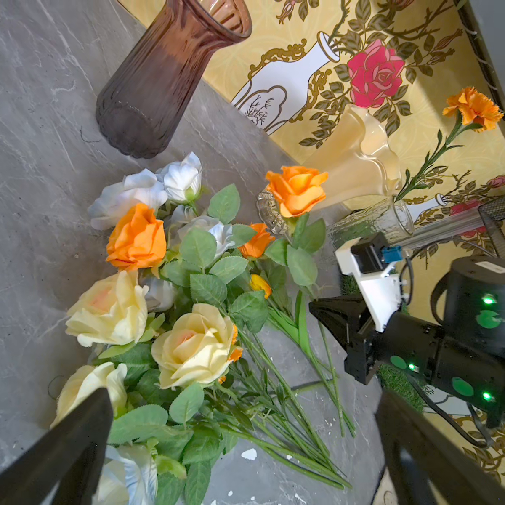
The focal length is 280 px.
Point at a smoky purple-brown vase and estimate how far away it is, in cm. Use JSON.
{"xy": [144, 99], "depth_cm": 33.4}
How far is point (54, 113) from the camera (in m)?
0.350
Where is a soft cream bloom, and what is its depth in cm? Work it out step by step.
Location: (107, 314)
Edge pixels: (68, 310), (146, 306)
Span in the image = √((146 - 68)² + (310 - 306)²) = 78 px
Actual span ≈ 6.6 cm
Distance from the camera = focal length · actual span / span in the image = 280 · 6.6 / 78 = 23.7 cm
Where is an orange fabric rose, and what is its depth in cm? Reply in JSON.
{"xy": [304, 183], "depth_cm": 31.0}
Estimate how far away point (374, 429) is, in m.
0.570
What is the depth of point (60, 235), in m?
0.312
